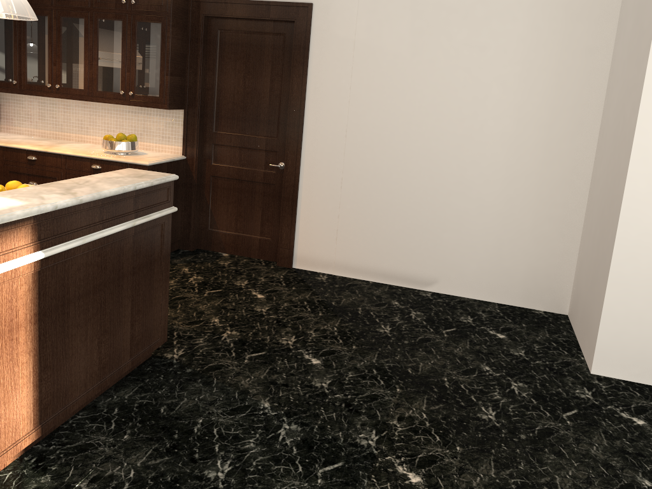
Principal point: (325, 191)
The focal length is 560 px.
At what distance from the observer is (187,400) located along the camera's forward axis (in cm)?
289

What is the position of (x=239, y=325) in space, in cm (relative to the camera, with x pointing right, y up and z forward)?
(-59, -92, 384)

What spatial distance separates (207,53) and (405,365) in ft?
10.8

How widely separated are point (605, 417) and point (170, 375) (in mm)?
2404

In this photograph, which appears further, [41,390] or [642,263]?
[642,263]

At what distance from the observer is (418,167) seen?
15.5 feet

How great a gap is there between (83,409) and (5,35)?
3992 mm

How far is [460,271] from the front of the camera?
4.75 meters

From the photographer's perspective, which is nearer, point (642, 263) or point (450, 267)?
point (642, 263)

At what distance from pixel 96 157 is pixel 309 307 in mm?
2245

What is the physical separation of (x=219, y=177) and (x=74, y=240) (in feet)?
9.58

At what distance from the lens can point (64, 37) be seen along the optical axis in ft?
16.7

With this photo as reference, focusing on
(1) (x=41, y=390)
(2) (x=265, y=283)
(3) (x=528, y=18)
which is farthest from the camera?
(2) (x=265, y=283)

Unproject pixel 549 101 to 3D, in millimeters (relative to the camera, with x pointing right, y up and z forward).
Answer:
(1732, 697, 4363)

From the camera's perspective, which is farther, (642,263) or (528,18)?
(528,18)

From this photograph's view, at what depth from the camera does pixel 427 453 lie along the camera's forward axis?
2.64 m

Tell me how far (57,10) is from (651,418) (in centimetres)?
547

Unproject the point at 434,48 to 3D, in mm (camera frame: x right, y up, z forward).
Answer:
(875, 1150, 4533)

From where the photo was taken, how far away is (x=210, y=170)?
17.5ft

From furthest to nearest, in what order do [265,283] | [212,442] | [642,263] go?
[265,283]
[642,263]
[212,442]

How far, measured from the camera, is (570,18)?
423 centimetres

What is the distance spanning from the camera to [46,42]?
5152 millimetres

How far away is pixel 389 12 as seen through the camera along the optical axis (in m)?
4.58
